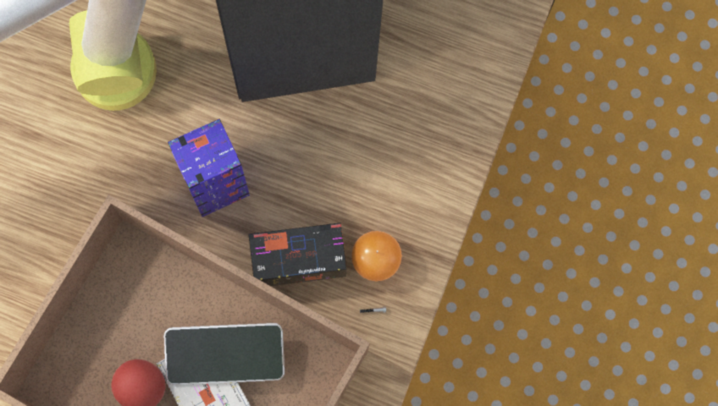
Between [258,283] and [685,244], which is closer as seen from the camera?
[258,283]

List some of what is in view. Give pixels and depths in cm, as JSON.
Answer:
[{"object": "box", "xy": [298, 255], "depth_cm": 205.3}]

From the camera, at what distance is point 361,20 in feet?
6.195

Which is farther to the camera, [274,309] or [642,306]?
[642,306]

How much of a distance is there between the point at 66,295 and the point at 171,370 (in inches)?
6.87

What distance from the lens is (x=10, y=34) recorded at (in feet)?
5.630

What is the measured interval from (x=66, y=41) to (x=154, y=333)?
1.456 feet

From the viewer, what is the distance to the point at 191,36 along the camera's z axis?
218.2 centimetres

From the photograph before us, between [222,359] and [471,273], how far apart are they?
834 mm

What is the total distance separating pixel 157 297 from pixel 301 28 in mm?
465

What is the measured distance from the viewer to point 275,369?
2050 millimetres

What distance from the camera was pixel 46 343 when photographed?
208.6 cm

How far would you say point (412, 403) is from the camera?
2733mm

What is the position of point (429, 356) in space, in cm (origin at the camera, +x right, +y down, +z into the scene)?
(12.9, 27.9, 275.0)

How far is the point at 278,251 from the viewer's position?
2.053 metres

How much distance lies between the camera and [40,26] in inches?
85.90

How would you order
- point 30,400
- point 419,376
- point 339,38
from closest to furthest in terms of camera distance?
point 339,38 < point 30,400 < point 419,376

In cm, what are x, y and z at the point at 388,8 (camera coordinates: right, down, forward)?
(4.2, -28.3, 219.6)
